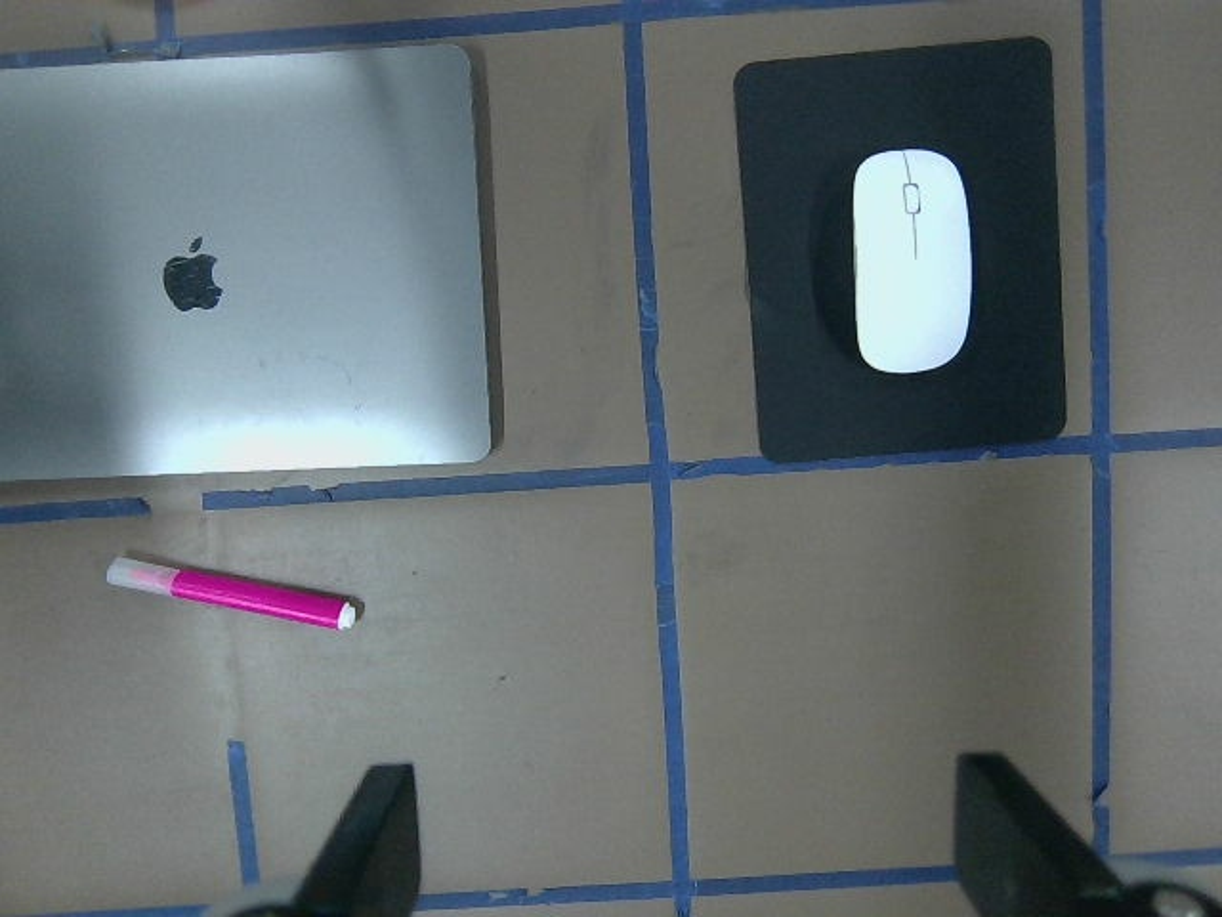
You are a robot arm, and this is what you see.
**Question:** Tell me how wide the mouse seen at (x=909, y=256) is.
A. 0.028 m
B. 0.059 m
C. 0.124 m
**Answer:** B.

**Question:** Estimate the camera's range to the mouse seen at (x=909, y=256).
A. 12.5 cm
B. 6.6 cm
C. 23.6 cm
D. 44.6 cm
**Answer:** D.

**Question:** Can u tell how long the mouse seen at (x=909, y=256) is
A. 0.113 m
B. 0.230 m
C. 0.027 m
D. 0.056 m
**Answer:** A.

